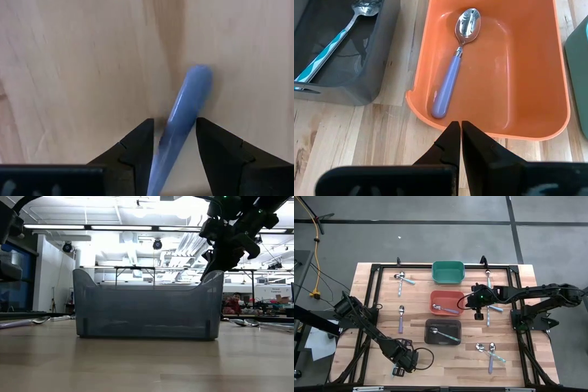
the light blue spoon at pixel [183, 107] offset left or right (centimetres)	right: 0.3
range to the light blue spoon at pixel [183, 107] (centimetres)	10.9
